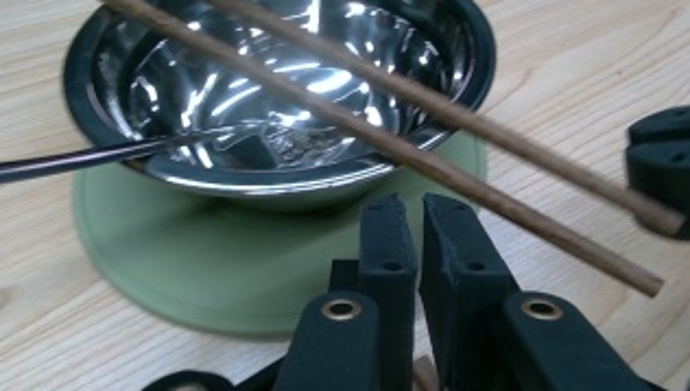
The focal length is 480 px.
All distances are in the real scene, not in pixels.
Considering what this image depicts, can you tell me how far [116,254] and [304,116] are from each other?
8.6cm

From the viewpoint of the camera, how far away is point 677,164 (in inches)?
3.74

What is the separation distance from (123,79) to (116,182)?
0.133 feet

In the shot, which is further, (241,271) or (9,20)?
(9,20)

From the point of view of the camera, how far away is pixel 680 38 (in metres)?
0.246

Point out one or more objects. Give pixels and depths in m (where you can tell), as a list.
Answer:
- dark utensil handle (14,167): 0.097 m
- bowl (284,68)
- mat (186,265): 0.160 m

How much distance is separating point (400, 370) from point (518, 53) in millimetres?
207

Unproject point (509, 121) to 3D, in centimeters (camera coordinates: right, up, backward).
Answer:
(7.3, 3.3, -20.7)

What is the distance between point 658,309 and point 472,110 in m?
0.092

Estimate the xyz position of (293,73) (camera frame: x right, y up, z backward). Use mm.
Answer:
(-22, 52, -206)

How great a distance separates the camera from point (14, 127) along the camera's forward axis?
0.691 feet

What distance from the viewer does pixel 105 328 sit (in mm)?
150

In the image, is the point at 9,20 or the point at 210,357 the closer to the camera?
the point at 210,357

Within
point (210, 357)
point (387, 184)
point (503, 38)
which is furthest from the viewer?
point (503, 38)

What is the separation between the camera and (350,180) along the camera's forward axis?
12.0cm

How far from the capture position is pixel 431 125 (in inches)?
5.16

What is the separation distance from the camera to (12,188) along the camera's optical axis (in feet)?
0.617

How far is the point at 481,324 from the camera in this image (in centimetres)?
7.3
